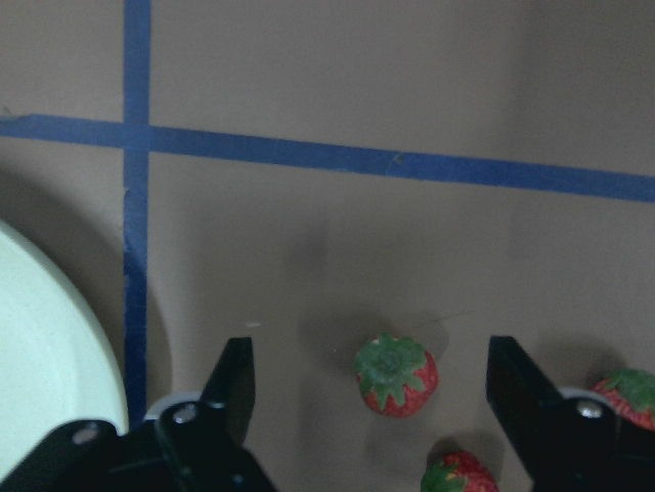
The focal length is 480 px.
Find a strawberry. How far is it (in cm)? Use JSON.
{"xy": [396, 369], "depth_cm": 17.6}
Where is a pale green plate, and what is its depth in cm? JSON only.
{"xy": [59, 376], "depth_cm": 19.9}
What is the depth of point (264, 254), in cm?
19.0
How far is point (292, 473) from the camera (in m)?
0.220
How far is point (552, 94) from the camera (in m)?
0.170
